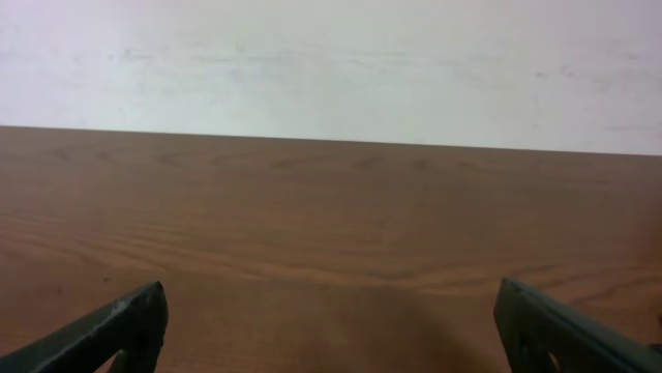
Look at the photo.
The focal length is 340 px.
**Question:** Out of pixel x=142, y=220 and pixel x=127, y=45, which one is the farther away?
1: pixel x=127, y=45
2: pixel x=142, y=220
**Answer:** 1

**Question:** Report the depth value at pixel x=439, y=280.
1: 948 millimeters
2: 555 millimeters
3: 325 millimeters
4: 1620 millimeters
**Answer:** 3

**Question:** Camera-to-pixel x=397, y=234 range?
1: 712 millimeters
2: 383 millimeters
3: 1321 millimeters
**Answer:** 2

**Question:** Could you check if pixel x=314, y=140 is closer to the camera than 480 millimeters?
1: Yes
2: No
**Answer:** 2

